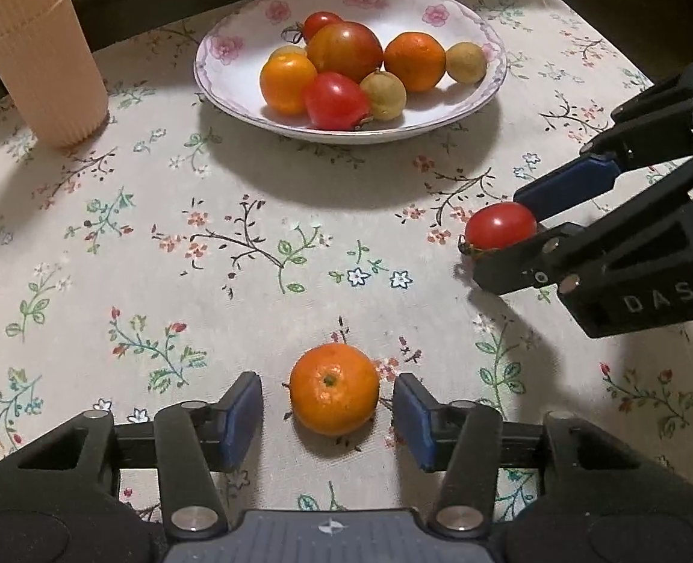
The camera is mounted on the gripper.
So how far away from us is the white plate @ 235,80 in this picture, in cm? Around 24.5 cm.
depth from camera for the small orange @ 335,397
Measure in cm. Approximately 13.8 cm.
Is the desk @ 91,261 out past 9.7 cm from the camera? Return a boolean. True
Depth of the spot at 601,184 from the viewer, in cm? It's 16.3 cm away.
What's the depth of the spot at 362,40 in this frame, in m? The depth is 0.221 m.
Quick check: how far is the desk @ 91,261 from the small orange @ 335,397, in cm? ~14.6 cm
